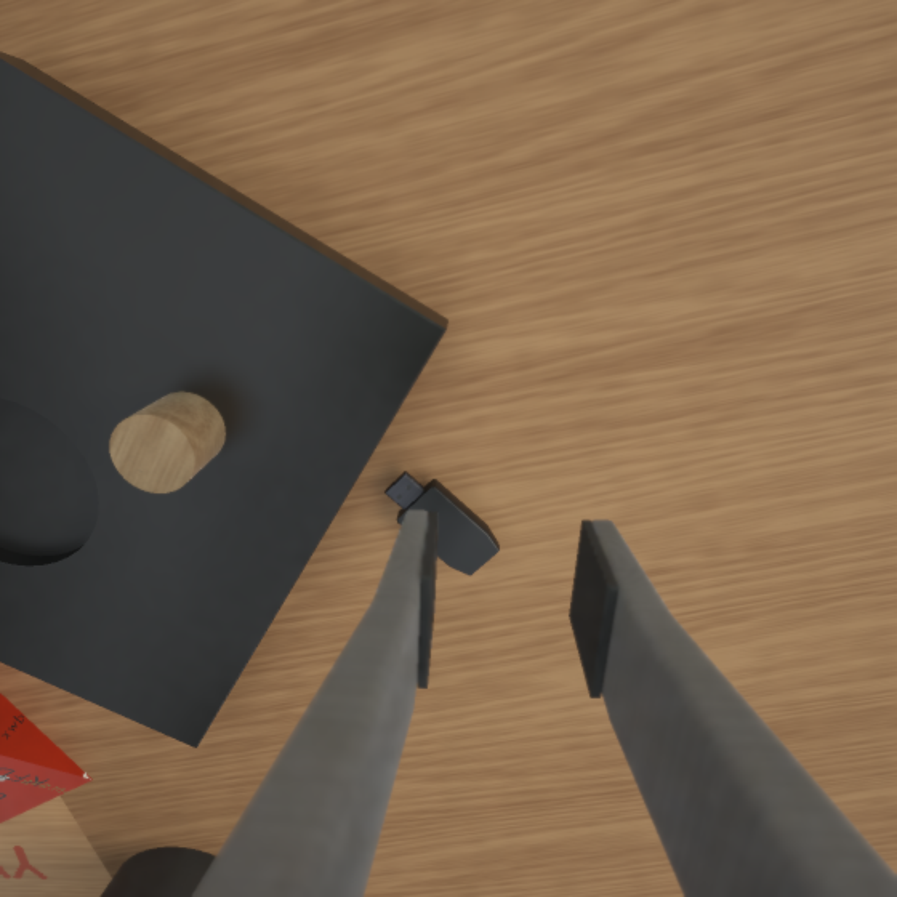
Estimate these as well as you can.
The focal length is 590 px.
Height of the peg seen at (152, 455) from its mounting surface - 17 millimetres
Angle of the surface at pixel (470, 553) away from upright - 86°
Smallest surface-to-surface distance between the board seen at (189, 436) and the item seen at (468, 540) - 8 millimetres
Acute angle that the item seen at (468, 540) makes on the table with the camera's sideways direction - 44°
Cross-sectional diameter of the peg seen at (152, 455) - 17 millimetres
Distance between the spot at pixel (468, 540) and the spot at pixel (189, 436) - 71 millimetres
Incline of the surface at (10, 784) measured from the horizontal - 24°
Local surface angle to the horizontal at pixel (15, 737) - 90°
